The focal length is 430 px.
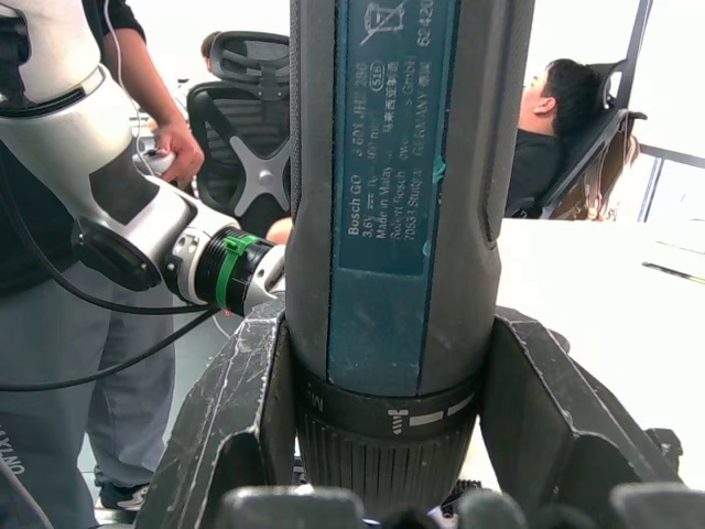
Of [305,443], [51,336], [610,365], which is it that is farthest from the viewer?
[51,336]

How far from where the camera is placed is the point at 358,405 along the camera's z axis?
0.073 m

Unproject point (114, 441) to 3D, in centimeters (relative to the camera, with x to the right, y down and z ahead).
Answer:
(-46.0, 33.9, 82.5)

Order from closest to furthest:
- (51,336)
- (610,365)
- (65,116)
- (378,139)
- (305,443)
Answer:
1. (378,139)
2. (305,443)
3. (65,116)
4. (610,365)
5. (51,336)

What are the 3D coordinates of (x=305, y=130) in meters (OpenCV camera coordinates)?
(-0.007, -0.020, 0.064)

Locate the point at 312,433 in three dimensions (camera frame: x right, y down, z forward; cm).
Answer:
(-0.8, 3.2, 8.2)

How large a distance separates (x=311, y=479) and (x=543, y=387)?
5.4 centimetres

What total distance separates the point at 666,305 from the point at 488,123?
48.1cm

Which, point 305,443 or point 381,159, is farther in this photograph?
point 305,443

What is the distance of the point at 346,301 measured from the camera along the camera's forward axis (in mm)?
68

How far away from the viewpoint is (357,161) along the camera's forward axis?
0.062 metres

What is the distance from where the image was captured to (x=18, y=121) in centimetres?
22.5

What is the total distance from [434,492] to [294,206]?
0.206 feet

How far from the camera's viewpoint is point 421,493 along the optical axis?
0.276 feet

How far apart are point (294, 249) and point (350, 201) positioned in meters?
0.013

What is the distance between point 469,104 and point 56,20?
24.2 cm

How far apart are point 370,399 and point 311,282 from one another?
0.022 meters

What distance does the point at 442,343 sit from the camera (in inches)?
2.74

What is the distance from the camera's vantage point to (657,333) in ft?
1.264

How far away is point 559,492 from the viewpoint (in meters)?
0.060

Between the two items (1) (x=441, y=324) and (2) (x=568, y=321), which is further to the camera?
(2) (x=568, y=321)

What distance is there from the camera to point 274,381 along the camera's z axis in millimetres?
65

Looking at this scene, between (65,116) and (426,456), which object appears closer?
(426,456)
